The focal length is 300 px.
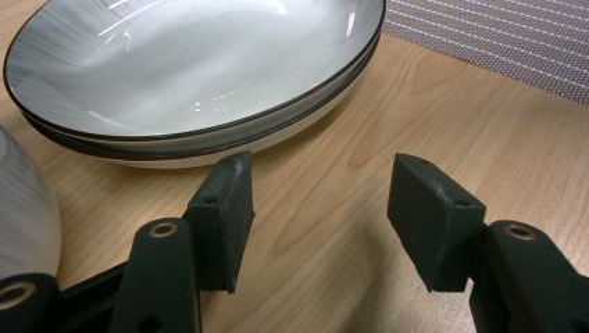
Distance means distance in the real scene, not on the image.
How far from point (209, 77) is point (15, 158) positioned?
0.311ft

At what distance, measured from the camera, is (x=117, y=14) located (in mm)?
186

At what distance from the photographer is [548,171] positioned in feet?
0.41

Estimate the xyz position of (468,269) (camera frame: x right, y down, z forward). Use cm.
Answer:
(4.2, 2.5, 7.2)

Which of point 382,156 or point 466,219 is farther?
point 382,156

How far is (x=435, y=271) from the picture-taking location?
0.07 meters

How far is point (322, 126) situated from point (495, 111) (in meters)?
0.08

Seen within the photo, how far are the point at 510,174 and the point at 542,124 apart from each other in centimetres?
3.6

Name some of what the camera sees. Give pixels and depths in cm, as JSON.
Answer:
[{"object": "striped placemat", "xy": [500, 35], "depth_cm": 17.8}]

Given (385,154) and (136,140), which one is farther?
(385,154)

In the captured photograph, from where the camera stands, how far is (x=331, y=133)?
145 mm

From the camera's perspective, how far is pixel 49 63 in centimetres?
15.0

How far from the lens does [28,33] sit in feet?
0.49

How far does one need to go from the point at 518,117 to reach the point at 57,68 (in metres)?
0.23

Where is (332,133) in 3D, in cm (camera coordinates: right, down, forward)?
(1.8, -1.6, 14.5)

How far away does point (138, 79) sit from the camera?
0.530 feet

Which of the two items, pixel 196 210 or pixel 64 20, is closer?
pixel 196 210

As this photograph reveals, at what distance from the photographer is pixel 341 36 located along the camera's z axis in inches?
6.24
